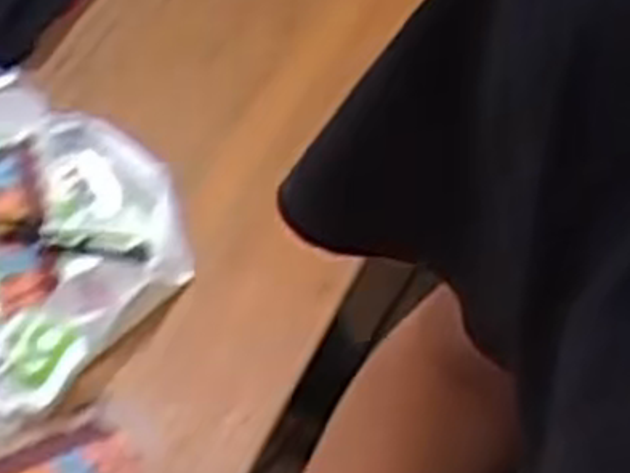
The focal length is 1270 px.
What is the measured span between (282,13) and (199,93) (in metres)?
0.107

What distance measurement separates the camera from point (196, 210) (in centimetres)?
95.8

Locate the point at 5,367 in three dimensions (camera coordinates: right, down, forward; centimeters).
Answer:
(-20.3, 8.7, 82.2)

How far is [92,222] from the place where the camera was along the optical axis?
2.924 feet

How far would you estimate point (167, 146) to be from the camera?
1006mm

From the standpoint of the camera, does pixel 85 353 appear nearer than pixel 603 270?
No

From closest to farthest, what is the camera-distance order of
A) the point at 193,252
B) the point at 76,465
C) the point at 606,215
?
the point at 606,215 → the point at 76,465 → the point at 193,252

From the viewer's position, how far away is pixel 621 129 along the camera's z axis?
28.6 centimetres

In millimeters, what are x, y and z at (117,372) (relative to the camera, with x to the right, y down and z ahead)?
(-133, 92, 853)

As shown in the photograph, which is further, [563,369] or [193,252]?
[193,252]

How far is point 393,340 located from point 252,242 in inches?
15.73

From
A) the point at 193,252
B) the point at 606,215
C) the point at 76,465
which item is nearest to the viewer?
the point at 606,215

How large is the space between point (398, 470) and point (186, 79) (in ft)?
1.785

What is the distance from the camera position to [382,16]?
1.073 meters

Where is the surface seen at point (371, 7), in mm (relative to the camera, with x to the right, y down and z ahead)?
(47, -194, 1081)

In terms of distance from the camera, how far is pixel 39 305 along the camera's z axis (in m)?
0.835

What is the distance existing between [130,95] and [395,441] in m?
0.535

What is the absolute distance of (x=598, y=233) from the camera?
305 millimetres

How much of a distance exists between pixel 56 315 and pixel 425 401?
35.9cm

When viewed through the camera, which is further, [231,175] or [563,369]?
[231,175]

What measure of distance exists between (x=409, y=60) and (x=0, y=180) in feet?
1.873

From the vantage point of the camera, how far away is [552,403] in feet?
1.099

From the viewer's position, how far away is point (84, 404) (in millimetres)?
840
